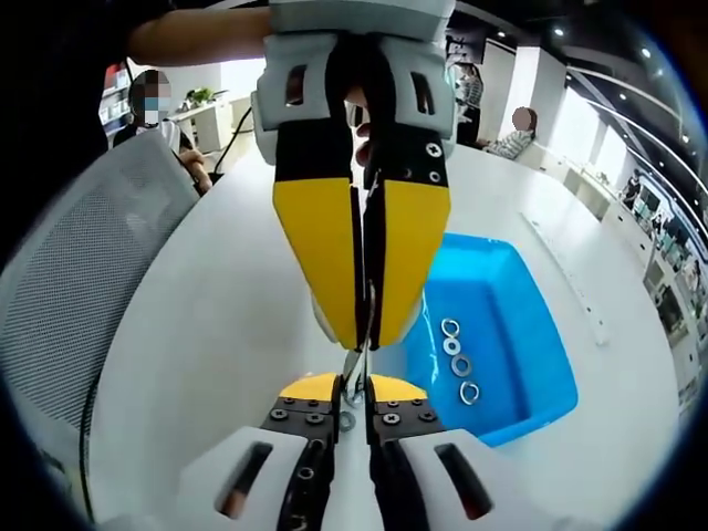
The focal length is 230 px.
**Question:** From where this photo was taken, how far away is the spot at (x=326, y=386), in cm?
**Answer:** 9.5 centimeters

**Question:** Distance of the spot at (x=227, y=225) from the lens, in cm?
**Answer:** 26.2 centimeters

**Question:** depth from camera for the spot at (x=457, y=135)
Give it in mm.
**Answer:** 1916 millimeters

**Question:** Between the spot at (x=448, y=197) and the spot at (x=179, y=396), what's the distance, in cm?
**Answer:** 20.8 centimeters

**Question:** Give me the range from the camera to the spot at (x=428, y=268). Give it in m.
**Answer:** 0.062 meters

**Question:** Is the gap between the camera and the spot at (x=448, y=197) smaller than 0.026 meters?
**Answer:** no

